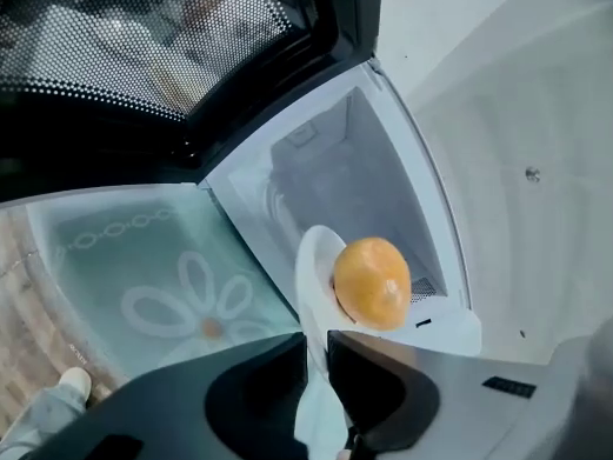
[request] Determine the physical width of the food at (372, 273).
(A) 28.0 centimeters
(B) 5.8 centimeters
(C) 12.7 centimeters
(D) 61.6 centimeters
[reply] B
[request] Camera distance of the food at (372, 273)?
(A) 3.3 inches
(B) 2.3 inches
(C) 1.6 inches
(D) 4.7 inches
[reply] D
